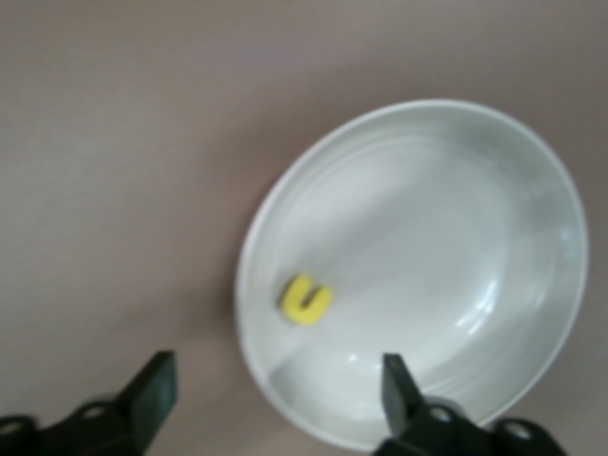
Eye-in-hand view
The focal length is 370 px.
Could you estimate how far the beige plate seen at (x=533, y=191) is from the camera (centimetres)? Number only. 20.6
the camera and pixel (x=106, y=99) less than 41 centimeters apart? yes
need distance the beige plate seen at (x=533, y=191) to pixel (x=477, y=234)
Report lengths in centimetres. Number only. 3.8
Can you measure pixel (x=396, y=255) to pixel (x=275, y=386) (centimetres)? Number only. 9.8
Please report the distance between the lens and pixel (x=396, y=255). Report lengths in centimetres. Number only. 20.9
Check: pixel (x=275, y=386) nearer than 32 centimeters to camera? yes
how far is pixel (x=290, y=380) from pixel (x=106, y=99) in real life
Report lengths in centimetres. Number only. 17.3
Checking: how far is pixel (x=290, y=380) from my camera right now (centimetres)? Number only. 20.5
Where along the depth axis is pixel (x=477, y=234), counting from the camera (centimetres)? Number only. 21.4
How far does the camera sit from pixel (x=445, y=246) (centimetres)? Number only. 21.2
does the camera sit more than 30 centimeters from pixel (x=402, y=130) no
